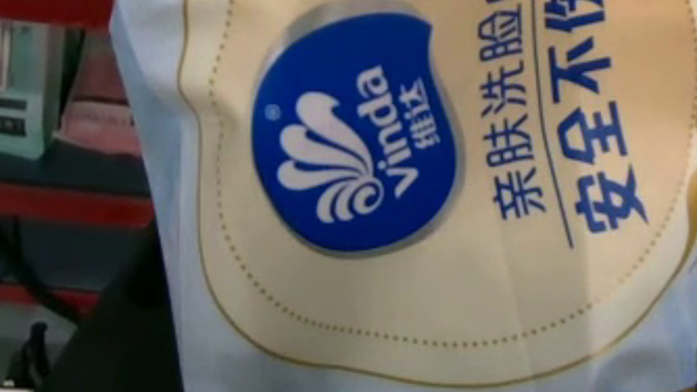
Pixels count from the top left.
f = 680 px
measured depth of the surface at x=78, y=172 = 0.75 meters
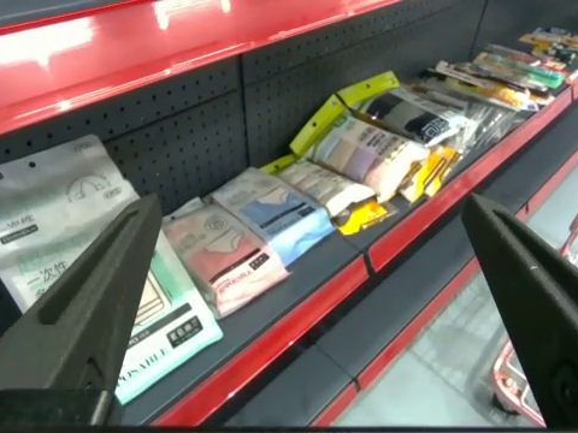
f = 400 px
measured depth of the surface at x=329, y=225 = 0.65 meters
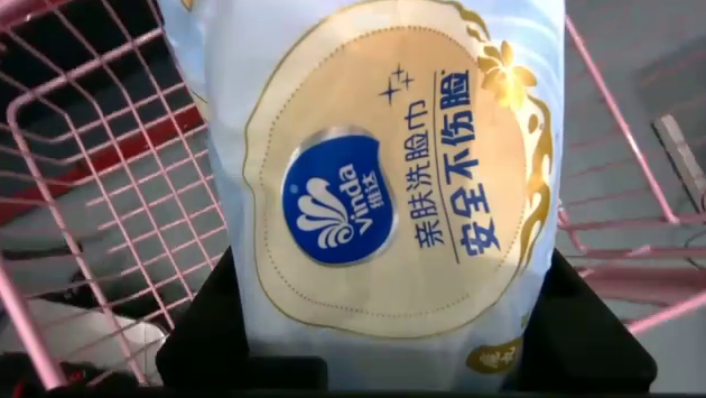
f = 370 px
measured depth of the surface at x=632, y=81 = 1.11 meters
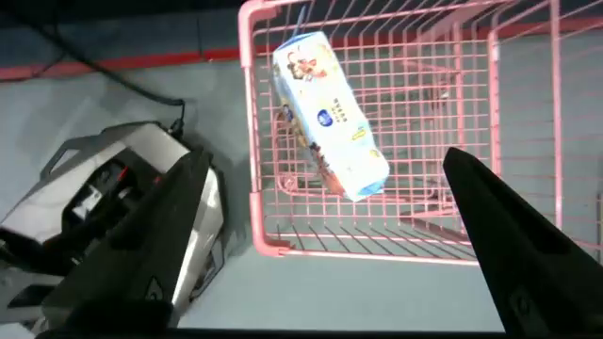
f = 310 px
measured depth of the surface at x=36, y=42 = 0.99 meters
